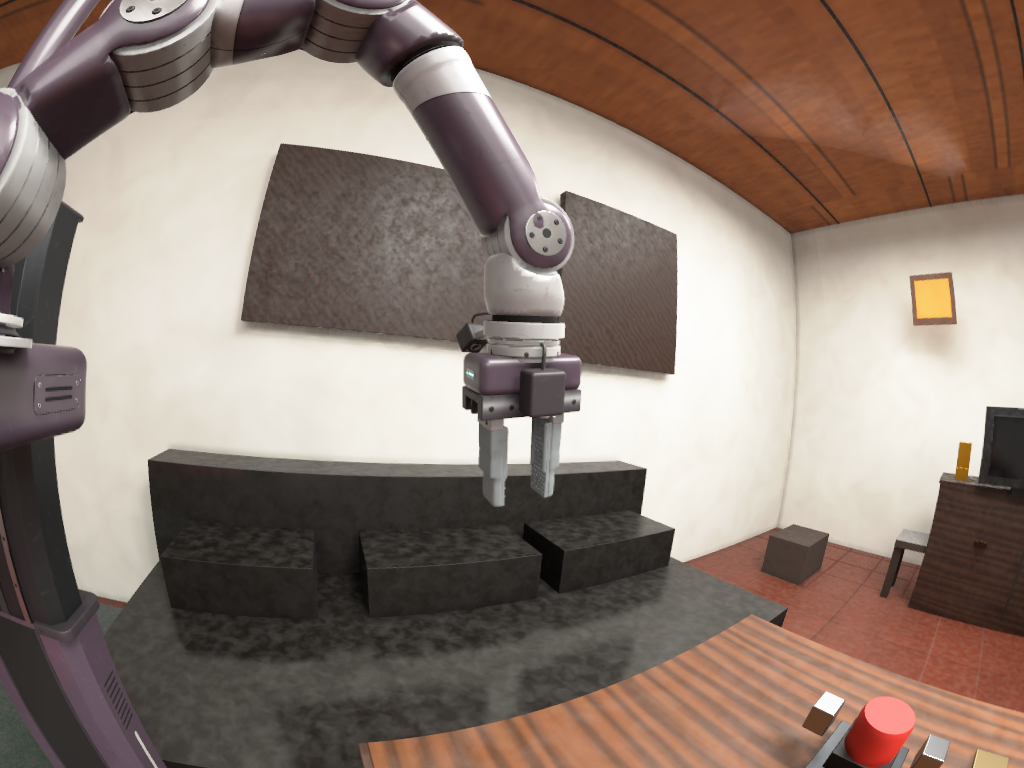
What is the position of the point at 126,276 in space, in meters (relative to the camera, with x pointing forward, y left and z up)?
(1.181, 1.749, 0.488)

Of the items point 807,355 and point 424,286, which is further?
point 807,355

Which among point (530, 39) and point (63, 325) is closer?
point (63, 325)

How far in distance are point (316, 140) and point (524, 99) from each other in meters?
1.242

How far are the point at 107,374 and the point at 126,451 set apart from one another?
1.184 feet

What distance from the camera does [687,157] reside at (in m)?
2.551

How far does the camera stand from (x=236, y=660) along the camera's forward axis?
74.9 centimetres

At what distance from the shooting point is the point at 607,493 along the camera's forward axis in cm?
199.7

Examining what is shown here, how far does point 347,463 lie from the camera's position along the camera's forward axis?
1.650 m

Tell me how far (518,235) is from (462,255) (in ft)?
5.264

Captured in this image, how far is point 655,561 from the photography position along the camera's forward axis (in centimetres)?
170.8

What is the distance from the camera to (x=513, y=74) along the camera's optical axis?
75.19 inches

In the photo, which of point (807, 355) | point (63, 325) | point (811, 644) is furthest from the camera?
point (807, 355)

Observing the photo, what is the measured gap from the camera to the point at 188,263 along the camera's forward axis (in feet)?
4.352

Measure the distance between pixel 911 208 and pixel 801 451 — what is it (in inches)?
103.14

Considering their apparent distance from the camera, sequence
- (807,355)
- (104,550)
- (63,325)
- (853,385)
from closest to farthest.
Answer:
(63,325) < (104,550) < (853,385) < (807,355)

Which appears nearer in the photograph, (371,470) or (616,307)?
(371,470)

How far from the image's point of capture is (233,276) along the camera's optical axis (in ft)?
4.691

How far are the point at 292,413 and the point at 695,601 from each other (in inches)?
74.32

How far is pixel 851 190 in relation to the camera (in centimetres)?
224.3

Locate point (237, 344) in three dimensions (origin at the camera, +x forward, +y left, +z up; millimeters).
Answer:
(1456, 1187, 171)

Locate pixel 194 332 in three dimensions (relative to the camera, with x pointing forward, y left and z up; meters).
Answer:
(1.362, 1.382, 0.224)

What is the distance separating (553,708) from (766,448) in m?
3.511
